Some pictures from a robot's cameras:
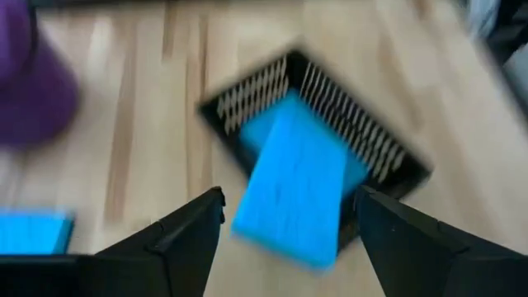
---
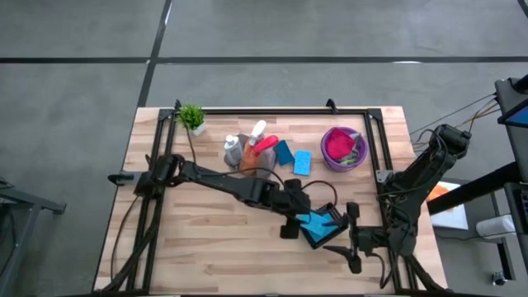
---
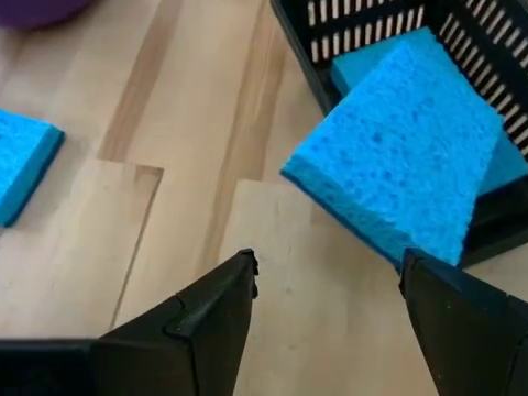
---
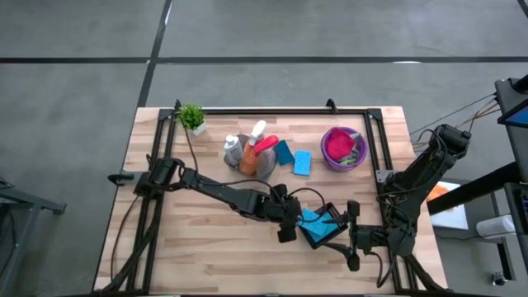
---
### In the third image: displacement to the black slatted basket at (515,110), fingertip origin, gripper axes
right 10.5cm, then up 3.7cm, then forward 9.6cm

